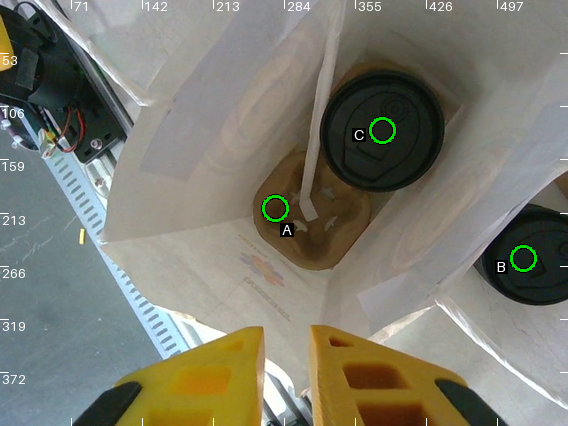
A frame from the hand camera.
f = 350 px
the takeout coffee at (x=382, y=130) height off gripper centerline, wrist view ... up: 1.7 centimetres
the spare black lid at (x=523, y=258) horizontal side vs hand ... right
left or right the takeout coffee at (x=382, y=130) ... right
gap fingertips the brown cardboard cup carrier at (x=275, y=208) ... 28.7 centimetres
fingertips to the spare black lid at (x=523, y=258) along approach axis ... 18.8 centimetres
